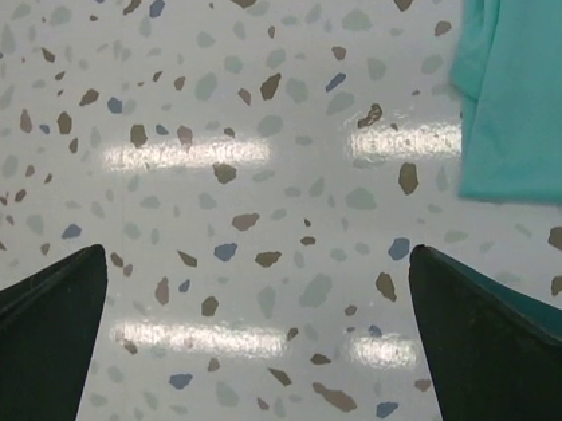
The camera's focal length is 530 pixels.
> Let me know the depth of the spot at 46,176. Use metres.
0.425 m.
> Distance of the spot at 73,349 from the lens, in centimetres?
12.2 cm.
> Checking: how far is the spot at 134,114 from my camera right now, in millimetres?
400 mm.
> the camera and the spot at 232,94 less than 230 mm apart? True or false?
False.
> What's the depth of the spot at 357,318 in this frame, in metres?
0.350 m.
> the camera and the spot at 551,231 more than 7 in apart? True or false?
True.
